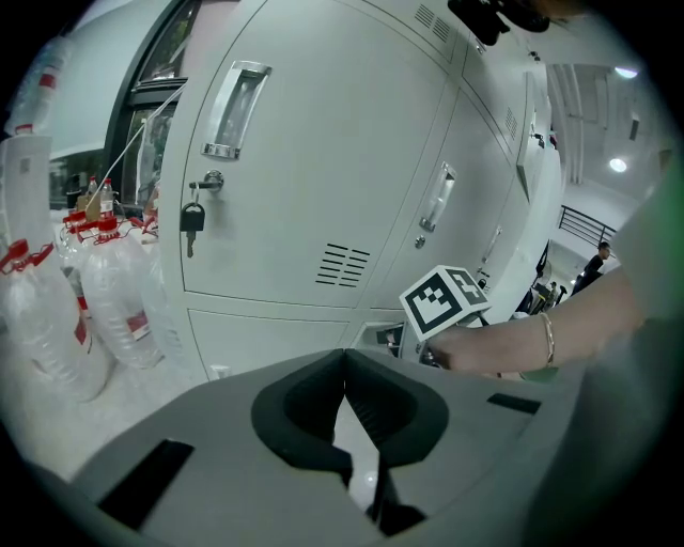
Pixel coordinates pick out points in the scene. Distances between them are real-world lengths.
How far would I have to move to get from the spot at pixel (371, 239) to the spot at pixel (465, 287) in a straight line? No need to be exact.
Roughly 14 cm.
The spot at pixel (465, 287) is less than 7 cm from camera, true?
Nope.
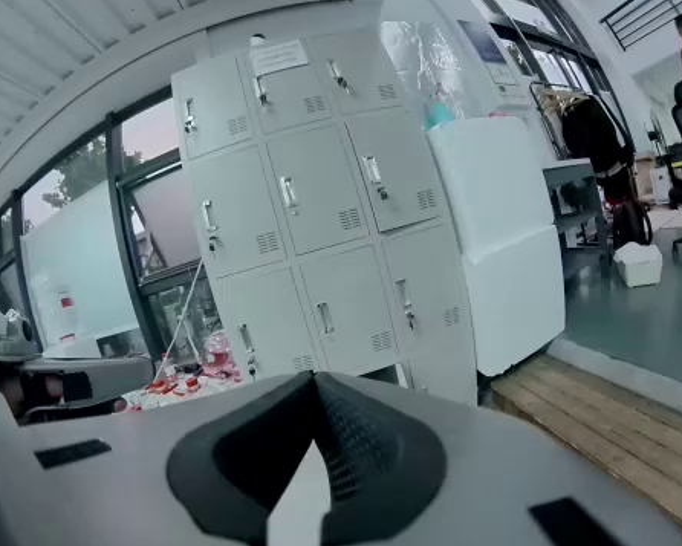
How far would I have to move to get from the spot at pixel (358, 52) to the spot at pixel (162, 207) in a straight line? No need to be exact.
Roughly 176 cm.
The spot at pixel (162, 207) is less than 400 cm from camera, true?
Yep.
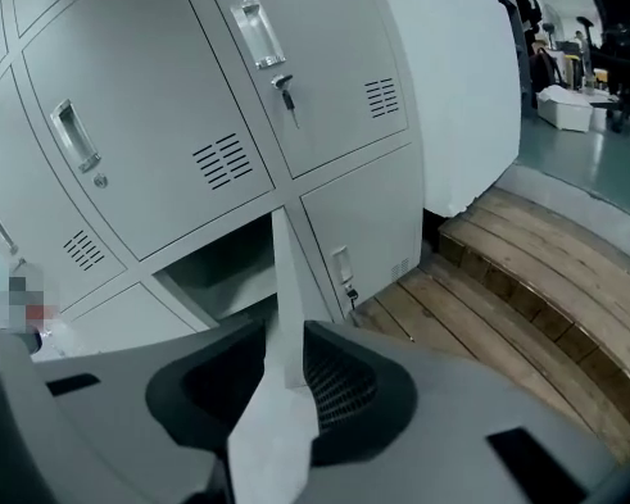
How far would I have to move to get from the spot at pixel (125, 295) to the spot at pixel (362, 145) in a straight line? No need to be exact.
Roughly 54 cm.
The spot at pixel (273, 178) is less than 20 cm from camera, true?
Nope.
